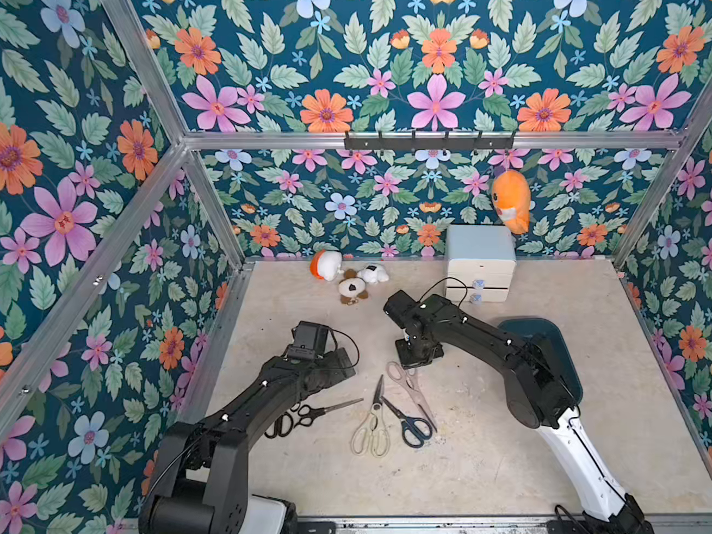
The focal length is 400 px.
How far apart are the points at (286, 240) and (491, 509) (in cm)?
90.5
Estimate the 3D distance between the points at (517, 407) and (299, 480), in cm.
49.3
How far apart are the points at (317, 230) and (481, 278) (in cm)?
50.3
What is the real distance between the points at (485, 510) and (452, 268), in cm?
55.0
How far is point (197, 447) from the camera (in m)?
0.472
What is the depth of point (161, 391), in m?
0.912
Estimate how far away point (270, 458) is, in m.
0.869
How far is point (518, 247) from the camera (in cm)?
124.4
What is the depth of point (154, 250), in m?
0.893
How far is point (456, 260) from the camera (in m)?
1.016
